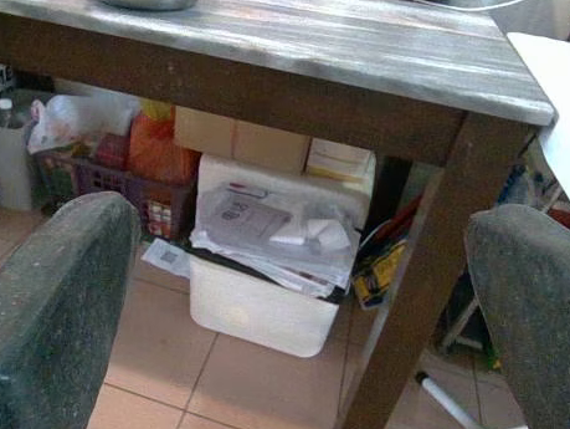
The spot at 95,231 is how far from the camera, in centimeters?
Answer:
8 cm
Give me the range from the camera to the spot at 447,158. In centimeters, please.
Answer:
55 cm
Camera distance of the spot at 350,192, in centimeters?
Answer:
111 cm
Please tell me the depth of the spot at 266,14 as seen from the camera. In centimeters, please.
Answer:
60 cm
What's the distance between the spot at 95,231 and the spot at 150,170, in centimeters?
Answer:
117 cm
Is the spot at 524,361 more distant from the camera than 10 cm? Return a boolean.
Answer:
false
